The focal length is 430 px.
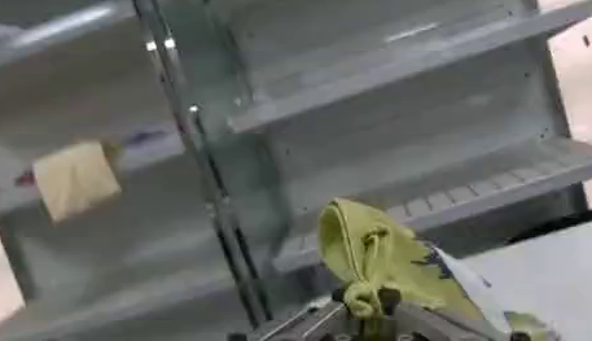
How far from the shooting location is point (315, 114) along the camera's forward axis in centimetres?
137.3

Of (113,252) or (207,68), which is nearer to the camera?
(207,68)

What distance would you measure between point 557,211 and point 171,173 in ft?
4.12

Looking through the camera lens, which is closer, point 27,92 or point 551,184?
point 551,184

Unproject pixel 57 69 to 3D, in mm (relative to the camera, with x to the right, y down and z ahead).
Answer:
(-651, -276, 1259)

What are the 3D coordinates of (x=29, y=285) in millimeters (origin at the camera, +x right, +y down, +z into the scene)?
(-929, 407, 1574)

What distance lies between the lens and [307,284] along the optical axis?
1389 mm

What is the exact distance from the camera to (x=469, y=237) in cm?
132.7

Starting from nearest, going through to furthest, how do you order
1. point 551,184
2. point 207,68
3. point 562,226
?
1. point 551,184
2. point 207,68
3. point 562,226

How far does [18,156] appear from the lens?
151.0cm

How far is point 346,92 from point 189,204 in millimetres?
719

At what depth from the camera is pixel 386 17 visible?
133.2 cm

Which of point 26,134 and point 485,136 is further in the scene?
point 26,134

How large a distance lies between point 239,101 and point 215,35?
19.6cm

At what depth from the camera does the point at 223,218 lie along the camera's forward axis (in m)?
0.97

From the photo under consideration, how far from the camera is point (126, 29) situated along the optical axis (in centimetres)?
106.8

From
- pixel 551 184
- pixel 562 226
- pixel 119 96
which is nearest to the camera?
pixel 551 184

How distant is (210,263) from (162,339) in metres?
0.48

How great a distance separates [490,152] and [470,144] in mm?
69

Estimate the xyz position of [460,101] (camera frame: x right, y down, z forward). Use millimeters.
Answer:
(519, -215, 1308)

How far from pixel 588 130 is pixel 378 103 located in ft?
2.23

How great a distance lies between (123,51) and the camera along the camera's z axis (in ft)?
4.17

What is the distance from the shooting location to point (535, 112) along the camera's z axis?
1284 millimetres
